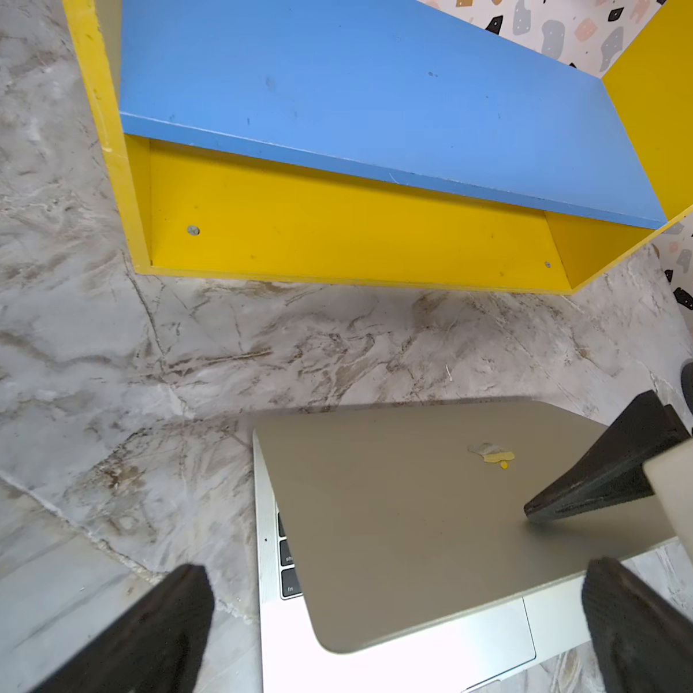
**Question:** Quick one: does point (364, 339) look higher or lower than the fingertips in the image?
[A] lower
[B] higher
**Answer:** [B] higher

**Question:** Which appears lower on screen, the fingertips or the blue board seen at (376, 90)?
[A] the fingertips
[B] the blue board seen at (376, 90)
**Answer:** [A] the fingertips

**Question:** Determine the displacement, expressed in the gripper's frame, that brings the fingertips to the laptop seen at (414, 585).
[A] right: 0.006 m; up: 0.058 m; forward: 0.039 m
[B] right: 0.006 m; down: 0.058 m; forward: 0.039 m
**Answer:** [B] right: 0.006 m; down: 0.058 m; forward: 0.039 m

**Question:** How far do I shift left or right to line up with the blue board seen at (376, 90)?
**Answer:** left: 0.016 m

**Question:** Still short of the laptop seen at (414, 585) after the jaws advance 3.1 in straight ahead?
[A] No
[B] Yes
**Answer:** [A] No

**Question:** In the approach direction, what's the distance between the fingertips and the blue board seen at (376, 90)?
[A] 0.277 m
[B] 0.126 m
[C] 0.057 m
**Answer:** [A] 0.277 m

